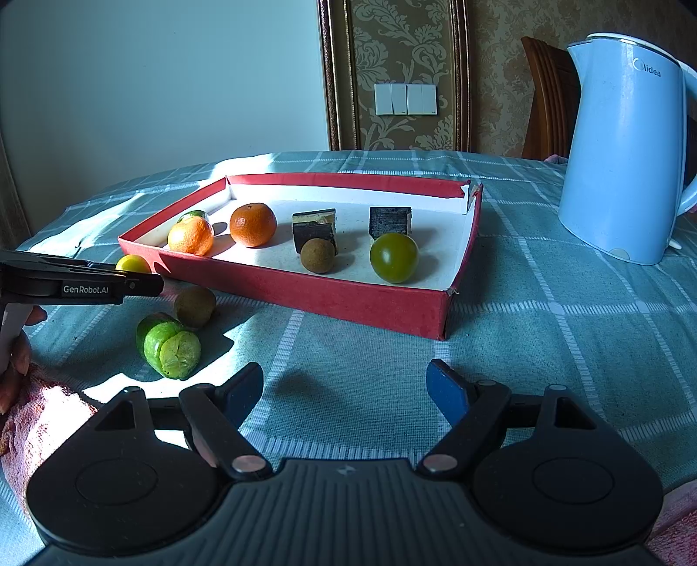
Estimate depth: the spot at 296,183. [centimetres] 37.2 centimetres
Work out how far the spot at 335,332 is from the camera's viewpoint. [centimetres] 19.6 centimetres
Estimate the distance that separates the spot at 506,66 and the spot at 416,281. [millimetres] 991 millimetres
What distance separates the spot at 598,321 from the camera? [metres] 0.179 metres
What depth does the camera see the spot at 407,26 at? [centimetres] 64.5 centimetres
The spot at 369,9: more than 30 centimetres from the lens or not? Yes
